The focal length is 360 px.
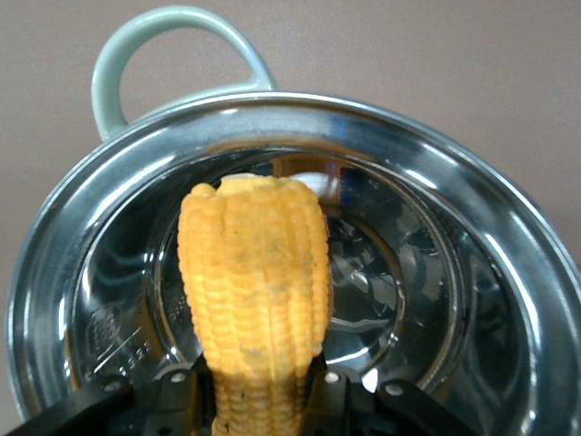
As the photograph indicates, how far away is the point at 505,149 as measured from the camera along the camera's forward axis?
0.23 meters

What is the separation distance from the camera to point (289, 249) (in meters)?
0.11

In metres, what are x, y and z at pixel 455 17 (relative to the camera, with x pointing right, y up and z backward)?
(0.103, 0.126, -0.222)

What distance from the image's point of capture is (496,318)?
158mm

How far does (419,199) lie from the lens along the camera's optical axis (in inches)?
5.78

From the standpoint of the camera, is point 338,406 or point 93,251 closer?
point 338,406

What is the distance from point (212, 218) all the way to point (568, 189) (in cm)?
24.6

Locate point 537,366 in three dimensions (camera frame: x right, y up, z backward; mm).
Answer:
(95, -57, -135)

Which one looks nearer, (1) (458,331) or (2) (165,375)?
(2) (165,375)

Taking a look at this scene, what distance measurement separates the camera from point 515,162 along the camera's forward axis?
0.23 metres

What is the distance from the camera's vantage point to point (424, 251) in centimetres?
19.5

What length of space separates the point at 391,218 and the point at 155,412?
0.15 meters

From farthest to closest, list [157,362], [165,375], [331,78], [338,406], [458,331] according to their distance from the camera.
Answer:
[331,78] → [157,362] → [458,331] → [165,375] → [338,406]

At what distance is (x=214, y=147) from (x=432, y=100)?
0.17 m

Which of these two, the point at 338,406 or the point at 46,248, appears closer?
the point at 338,406

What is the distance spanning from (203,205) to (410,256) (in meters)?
0.14

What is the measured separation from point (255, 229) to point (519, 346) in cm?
12.1

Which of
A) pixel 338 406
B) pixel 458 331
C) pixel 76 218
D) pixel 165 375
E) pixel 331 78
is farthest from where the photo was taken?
pixel 331 78

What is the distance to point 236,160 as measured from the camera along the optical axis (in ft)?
0.50

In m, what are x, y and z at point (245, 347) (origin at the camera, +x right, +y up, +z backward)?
(-0.014, -0.041, -0.112)

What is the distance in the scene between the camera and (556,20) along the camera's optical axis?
21.5cm

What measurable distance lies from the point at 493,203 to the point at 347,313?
0.14 meters

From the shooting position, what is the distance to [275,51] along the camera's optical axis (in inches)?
9.45
